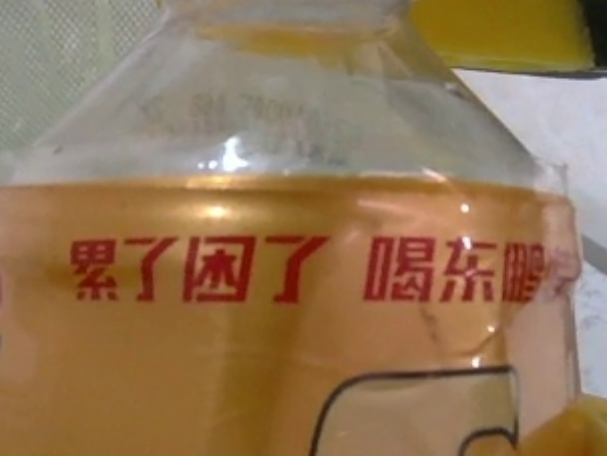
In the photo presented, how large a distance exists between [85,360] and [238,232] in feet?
0.048

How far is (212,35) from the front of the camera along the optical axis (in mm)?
68

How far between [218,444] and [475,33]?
91 mm

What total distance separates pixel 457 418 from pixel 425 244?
1.4cm

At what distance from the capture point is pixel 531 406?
67 mm

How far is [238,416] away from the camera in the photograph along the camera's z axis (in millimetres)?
57

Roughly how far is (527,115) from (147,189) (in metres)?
0.776

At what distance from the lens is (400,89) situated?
0.068 m

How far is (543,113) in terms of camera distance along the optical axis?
2.538 ft

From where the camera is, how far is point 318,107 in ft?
0.208

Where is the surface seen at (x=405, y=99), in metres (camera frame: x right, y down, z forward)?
(0.009, -0.011, 0.067)

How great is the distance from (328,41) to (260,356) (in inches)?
1.10

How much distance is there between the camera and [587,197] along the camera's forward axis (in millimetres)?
775

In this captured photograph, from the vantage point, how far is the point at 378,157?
6.1 cm

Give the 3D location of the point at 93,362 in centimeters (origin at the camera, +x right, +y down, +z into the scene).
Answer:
(-1.5, 1.0, 5.7)

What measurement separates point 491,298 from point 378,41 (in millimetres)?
24

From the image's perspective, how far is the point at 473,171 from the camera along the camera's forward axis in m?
0.064

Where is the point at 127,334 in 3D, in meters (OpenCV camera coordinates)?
(-0.013, 0.008, 0.057)
